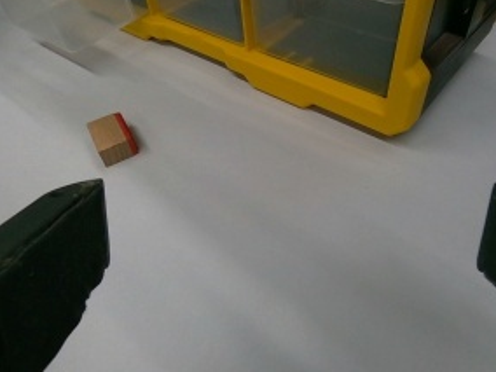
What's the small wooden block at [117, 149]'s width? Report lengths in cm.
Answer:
2.5 cm, roughly.
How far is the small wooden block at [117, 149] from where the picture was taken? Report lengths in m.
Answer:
Maybe 0.251 m.
